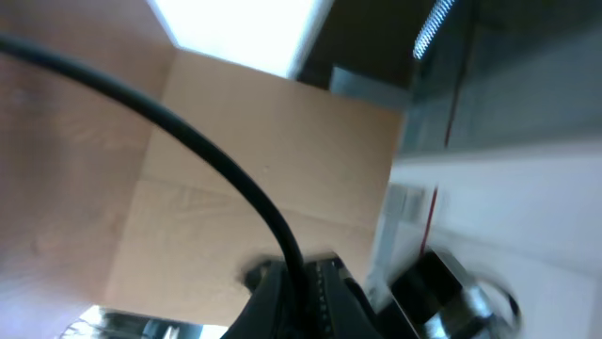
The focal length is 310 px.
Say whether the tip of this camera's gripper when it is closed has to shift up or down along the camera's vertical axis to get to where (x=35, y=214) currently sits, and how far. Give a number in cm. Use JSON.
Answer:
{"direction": "down", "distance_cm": 3.9}

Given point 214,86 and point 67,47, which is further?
point 214,86

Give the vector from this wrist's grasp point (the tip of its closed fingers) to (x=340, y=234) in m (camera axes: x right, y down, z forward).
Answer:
(0.124, 0.180, 0.929)

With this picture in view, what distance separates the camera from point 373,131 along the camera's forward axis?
102.9 cm

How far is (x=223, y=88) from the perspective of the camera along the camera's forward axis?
97.3cm

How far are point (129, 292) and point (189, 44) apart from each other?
2.532ft

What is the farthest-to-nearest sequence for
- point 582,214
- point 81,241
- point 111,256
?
point 582,214, point 111,256, point 81,241

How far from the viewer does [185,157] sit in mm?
948

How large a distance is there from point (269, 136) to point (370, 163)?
1.137 ft

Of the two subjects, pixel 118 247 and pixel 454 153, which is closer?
pixel 118 247

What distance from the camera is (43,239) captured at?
0.538 m

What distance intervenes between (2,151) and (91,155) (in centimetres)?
22.4

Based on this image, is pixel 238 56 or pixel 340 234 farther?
pixel 340 234

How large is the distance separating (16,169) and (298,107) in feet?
2.374

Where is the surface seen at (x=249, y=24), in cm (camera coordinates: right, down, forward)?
(-13.1, -35.6, 74.8)

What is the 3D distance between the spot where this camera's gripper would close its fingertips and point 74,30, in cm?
57.9

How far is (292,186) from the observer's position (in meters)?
0.997

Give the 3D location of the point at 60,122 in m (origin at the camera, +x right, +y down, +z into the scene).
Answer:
(-0.401, -0.078, 0.500)

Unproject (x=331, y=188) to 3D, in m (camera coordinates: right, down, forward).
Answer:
(0.094, 0.062, 1.013)

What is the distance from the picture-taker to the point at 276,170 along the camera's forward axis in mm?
991

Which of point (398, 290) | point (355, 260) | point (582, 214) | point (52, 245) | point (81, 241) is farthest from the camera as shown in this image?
point (582, 214)

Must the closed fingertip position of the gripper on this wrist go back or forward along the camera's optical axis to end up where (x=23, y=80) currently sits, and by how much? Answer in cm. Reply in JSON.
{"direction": "forward", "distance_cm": 31.0}

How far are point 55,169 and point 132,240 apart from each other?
46.1 centimetres

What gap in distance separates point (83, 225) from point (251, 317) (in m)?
0.772

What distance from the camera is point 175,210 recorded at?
939 millimetres

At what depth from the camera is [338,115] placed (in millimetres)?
1018

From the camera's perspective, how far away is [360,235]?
3.392 ft
